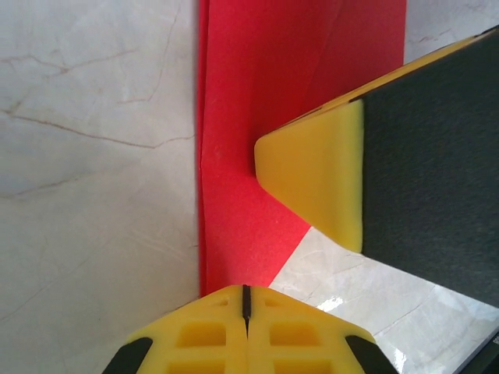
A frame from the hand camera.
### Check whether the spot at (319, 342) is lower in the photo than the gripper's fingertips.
yes

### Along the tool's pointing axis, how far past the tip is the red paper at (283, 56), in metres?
~0.037 metres

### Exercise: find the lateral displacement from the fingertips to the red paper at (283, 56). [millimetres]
11 millimetres right

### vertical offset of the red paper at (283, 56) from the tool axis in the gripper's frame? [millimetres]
67 millimetres up

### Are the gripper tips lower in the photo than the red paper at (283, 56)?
yes

